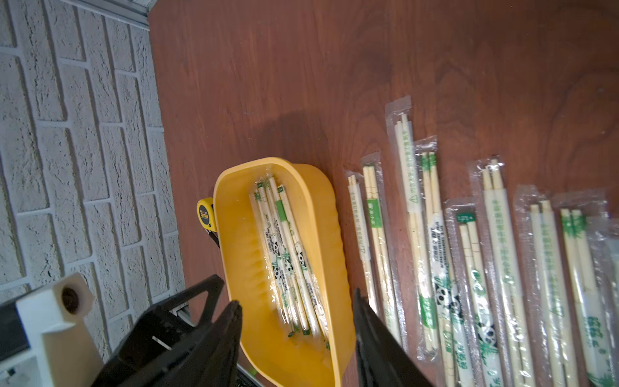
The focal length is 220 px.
What up/down adjustment of the end effector, in its own frame, centers it on the shallow yellow plastic storage box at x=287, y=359? -> down: 0.219 m
How far must the jaws travel forward to reach the level of the yellow tape measure? -> 0.272 m
What distance along the pointing axis separates the jaws from the shallow yellow plastic storage box? -> 0.098 m
From the wrist camera, does the shallow yellow plastic storage box show up left or right of the gripper? -> left
